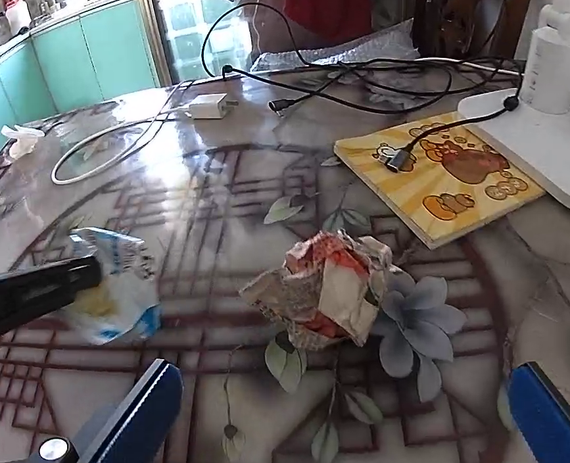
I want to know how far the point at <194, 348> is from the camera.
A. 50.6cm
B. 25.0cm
B
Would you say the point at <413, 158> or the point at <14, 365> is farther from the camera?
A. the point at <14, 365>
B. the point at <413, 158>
B
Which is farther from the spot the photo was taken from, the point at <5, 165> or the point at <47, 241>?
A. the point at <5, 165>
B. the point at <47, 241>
A
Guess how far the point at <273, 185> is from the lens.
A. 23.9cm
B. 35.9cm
B
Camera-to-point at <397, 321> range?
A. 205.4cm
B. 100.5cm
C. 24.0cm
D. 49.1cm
C
